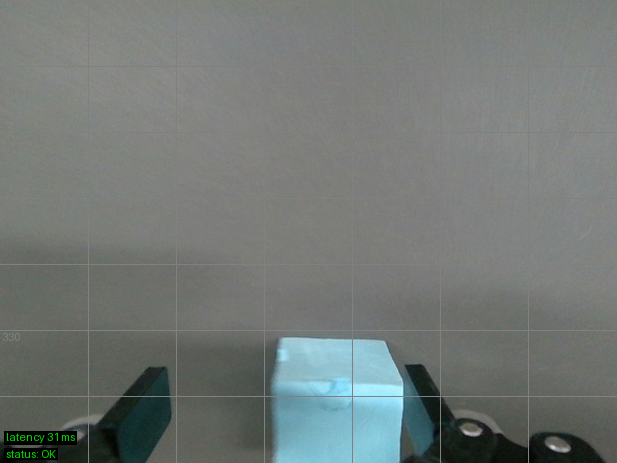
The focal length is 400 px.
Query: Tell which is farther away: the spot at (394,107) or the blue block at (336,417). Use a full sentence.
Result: Looking at the spot at (394,107) and the blue block at (336,417), the one further back is the spot at (394,107).
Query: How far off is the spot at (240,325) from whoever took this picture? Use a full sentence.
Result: The estimated depth of the spot at (240,325) from the camera is 24.4cm.
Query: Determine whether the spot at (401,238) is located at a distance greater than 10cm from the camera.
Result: Yes.
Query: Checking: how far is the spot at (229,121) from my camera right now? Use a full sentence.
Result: As far as I can tell, the spot at (229,121) is 23.2cm from the camera.
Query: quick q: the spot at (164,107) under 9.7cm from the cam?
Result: No.
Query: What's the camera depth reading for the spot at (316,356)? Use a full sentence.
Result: In camera coordinates, the spot at (316,356) has a depth of 21.4cm.
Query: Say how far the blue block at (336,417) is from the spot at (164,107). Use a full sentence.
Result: distance from the blue block at (336,417) to the spot at (164,107) is roughly 19.0cm
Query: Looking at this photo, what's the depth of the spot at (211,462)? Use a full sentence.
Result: From the lens, the spot at (211,462) is about 25.3cm away.
